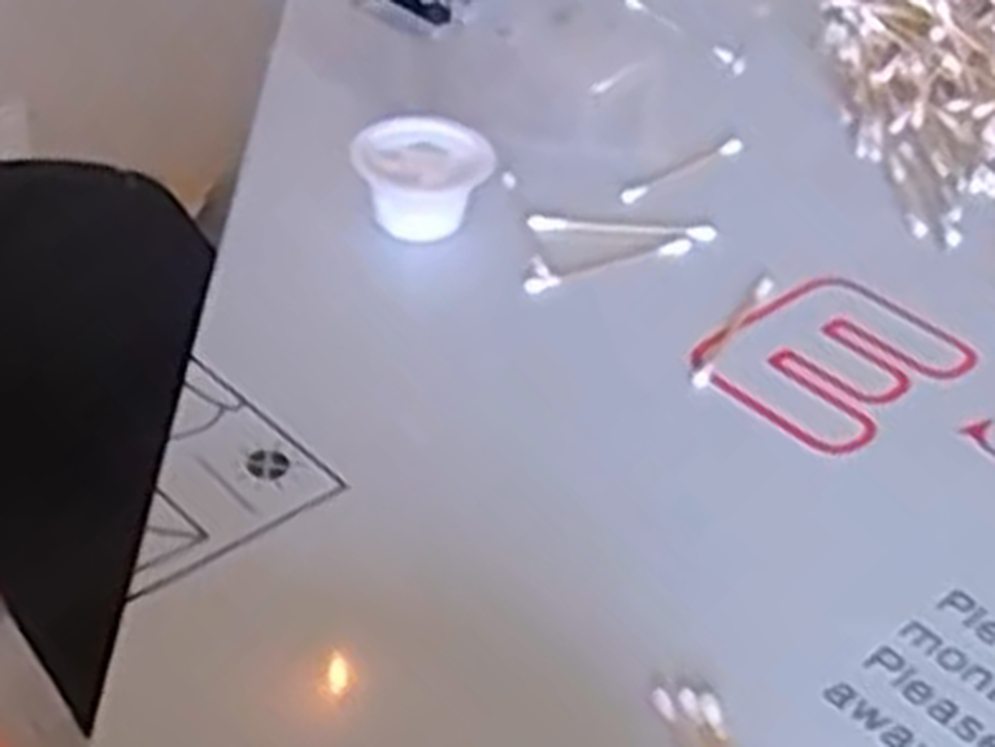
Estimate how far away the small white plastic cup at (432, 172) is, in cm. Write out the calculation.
Endpoints: (350, 161), (497, 161)
Real size ≈ 5.8 cm
Apparent size = 497 - 350 = 147 px
Focal length ≈ 1540 px
Depth = focal length × real size / apparent size = 1540 × 5.8 / 147 = 60.8 cm
